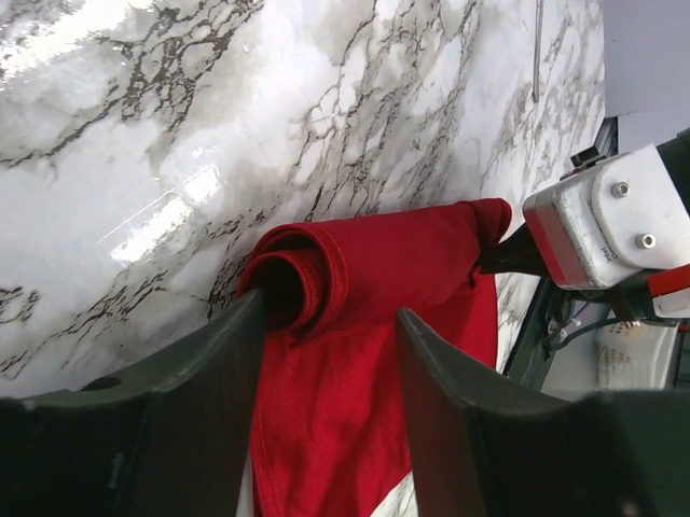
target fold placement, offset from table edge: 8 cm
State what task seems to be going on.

Two robot grippers seem to be folding or rolling a red cloth.

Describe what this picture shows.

A red cloth is partly rolled or folded on a glossy white marble-patterned surface, with dark gripper fingers in the foreground and another robot arm holding the cloth at the right.

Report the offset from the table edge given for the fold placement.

The given offset is 8 cm.

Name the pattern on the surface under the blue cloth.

Marble veining, but the cloth is red.

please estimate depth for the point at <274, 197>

0.17 m

